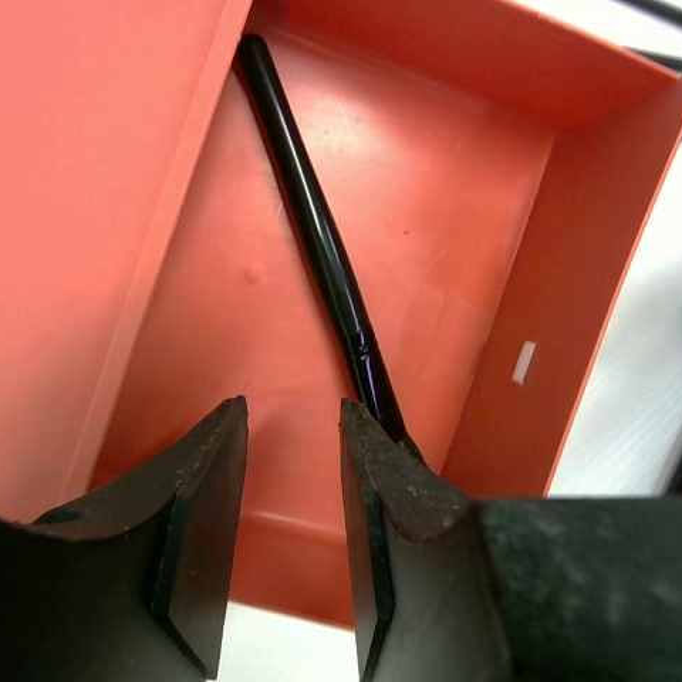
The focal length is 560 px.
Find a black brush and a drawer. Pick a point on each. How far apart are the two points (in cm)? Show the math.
Black brush: at (313, 235), depth ≈ 19.5 cm
Drawer: at (597, 256), depth ≈ 17.5 cm
Gap in the image plane ≈ 9.1 cm
Depth gap = 19.5 − 17.5 = 2.0 cm
Distance = √(gap in the image plane² + depth gap²) = √(9.1² + 2.0²) = 9.3 cm
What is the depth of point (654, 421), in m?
0.307
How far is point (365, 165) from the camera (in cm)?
20.6
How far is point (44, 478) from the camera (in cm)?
14.0
